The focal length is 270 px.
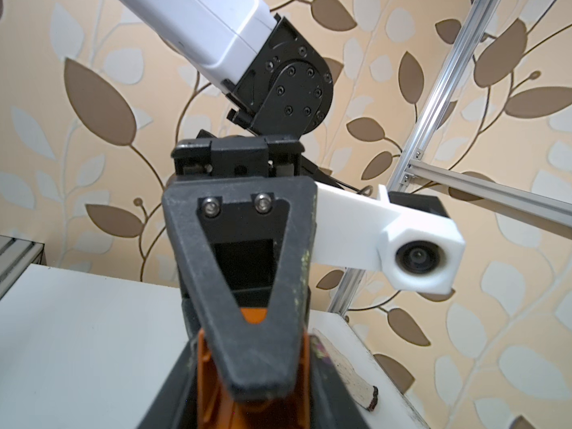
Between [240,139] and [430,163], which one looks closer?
[240,139]

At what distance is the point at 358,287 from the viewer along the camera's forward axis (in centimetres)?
81.8

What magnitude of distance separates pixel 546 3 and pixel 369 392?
797 mm

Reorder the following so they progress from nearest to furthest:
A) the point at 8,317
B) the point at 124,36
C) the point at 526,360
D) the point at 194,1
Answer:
the point at 194,1 < the point at 8,317 < the point at 124,36 < the point at 526,360

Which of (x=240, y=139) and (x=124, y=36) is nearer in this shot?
(x=240, y=139)

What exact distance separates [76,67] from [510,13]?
90.7cm

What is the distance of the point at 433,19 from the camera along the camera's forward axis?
0.658 meters

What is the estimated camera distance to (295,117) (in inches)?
7.30

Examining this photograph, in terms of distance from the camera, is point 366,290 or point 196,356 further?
point 366,290

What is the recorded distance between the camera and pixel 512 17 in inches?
25.29

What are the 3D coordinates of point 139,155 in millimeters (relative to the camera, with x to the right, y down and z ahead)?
(-292, -111, 501)

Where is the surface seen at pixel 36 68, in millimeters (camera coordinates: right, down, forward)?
(-429, -234, 403)

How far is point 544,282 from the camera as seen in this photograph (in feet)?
1.636

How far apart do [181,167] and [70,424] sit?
0.332 metres

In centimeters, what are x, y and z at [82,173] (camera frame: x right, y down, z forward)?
(-39.8, -7.4, 47.9)

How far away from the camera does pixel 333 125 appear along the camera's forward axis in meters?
0.659

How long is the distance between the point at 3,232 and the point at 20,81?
27.6 cm

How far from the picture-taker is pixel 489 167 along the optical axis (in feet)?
2.016

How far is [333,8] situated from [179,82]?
1.156 feet

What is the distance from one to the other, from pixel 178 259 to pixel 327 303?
798 millimetres

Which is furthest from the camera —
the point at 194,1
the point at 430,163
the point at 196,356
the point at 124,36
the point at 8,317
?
the point at 430,163

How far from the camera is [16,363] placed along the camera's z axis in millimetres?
296

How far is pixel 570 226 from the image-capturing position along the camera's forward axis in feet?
1.564
